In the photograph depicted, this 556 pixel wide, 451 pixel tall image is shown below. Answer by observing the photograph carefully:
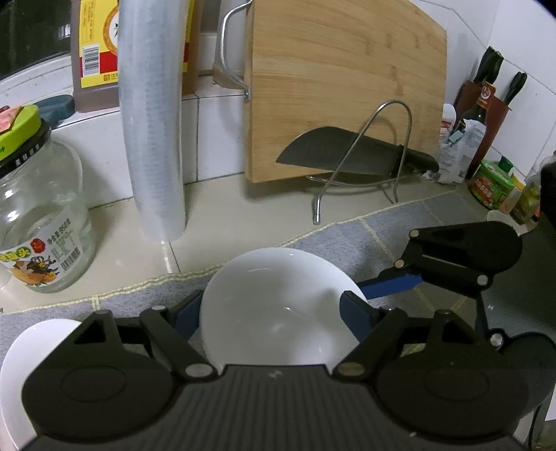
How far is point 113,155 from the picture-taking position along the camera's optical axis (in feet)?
0.716

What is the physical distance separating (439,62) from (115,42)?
43.6 cm

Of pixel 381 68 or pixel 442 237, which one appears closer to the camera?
pixel 442 237

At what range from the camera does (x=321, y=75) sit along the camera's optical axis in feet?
0.679

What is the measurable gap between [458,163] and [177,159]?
1.622 feet

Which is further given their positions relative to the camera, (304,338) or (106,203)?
(106,203)

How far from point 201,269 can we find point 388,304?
0.586 feet

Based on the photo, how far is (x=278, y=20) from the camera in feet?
0.533

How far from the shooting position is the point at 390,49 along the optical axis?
229 millimetres

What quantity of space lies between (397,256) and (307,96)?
0.198m

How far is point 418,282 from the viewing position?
152 millimetres

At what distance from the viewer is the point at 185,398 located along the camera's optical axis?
4.5 cm

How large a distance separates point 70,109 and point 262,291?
25.5 centimetres

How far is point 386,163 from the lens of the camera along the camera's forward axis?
296mm

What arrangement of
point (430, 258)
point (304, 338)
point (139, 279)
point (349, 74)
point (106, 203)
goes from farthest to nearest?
1. point (106, 203)
2. point (349, 74)
3. point (139, 279)
4. point (304, 338)
5. point (430, 258)

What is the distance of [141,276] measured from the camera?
203 millimetres

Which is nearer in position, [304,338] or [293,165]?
[304,338]

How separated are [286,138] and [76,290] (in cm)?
23.4

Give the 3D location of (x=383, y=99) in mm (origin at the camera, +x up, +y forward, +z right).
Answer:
(159, 258, 128)

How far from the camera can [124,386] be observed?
4.6 cm

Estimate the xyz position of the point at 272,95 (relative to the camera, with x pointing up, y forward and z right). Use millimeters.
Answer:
(115, 195, -2)

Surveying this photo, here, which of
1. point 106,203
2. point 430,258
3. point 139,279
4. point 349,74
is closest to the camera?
point 430,258

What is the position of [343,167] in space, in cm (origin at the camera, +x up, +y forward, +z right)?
(7.2, 26.9, 7.3)
